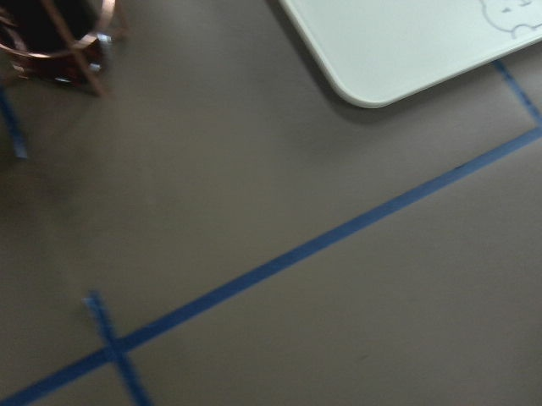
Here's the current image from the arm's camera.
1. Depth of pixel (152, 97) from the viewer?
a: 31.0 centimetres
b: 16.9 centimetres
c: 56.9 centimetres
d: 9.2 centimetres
a: 31.0 centimetres
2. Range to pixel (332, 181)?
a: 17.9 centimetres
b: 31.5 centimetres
b: 31.5 centimetres
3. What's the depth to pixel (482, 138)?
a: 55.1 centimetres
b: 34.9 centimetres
b: 34.9 centimetres
